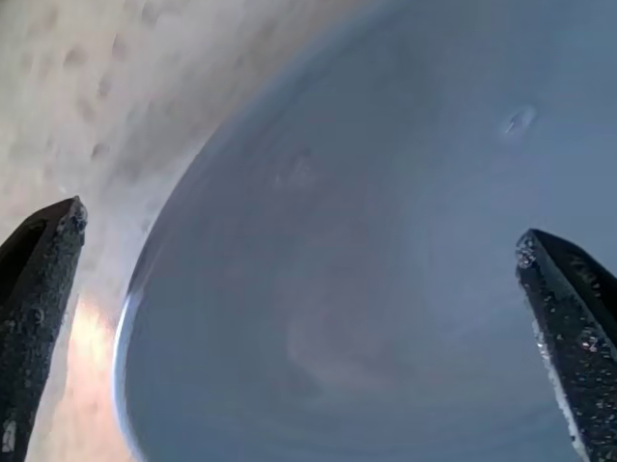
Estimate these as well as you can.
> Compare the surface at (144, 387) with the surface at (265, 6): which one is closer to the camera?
The surface at (265, 6).
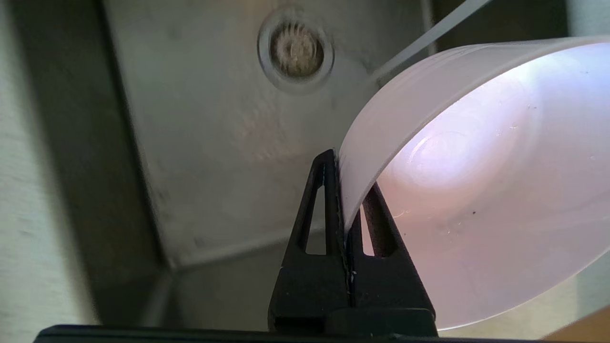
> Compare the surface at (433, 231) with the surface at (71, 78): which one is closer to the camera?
The surface at (433, 231).
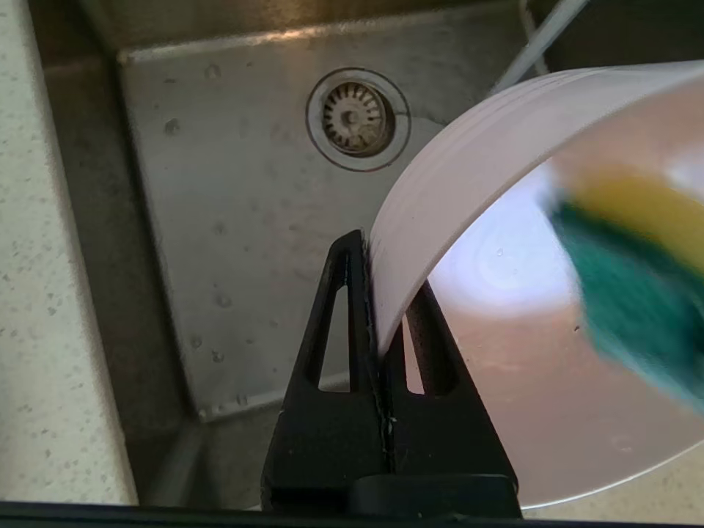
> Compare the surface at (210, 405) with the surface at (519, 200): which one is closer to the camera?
The surface at (519, 200).
